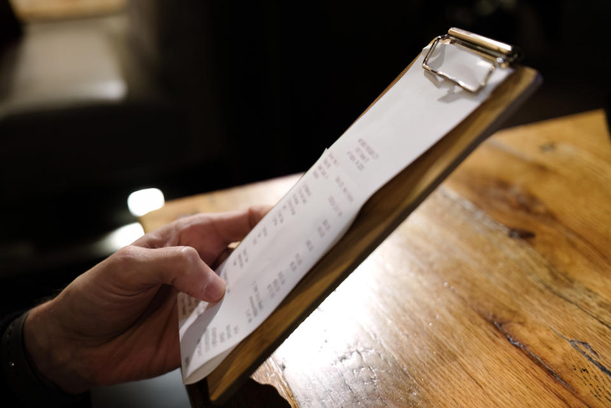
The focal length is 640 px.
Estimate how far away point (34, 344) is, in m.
0.393
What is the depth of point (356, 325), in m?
0.396
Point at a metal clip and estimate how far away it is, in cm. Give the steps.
Pixel: (477, 48)
Opposite edges: (427, 53), (521, 55)
Size in the image = sqrt((521 - 427)**2 + (55 - 53)**2) = 94 px
Physical size ~ 4.6 cm
Distance from the camera = focal length * physical size / size in the image = 640 * 4.6 / 94 = 31.3 cm
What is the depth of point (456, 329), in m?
0.389
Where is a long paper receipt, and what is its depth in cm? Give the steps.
Pixel: (323, 210)
Opposite edges: (181, 356), (463, 57)
Size in the image = sqrt((463 - 181)**2 + (356 - 57)**2) = 411 px
Physical size ~ 21.3 cm
Distance from the camera = focal length * physical size / size in the image = 640 * 21.3 / 411 = 33.2 cm
